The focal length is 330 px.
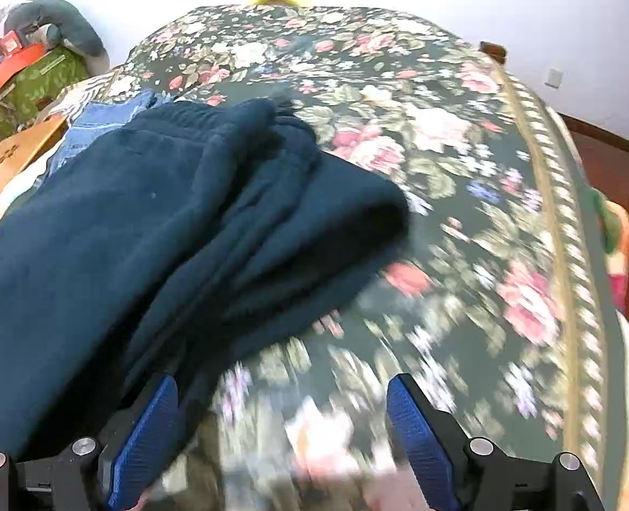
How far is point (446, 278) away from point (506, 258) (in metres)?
0.06

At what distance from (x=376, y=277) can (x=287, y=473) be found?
0.353 feet

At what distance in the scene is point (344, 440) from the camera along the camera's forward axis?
128mm

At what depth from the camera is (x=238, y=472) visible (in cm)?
11.6

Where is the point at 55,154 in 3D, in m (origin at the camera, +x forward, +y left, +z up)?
(0.396, 0.400, 0.177)

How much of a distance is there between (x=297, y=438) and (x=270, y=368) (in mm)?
35

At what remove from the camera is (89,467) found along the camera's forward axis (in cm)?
5.3

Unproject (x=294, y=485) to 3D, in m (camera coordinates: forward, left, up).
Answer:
(0.114, 0.006, -0.094)

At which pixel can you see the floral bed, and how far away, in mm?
(480, 163), 244 mm

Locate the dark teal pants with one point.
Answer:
[117, 239]

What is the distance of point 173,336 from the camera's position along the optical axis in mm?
117

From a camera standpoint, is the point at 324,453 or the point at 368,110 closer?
the point at 324,453

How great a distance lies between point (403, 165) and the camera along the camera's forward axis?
23.6 cm

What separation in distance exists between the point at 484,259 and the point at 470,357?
70mm

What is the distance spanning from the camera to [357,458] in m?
0.12

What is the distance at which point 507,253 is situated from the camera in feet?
0.67

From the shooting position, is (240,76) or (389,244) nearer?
(389,244)

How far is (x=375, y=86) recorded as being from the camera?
0.28 m

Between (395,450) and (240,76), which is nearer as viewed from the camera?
(395,450)
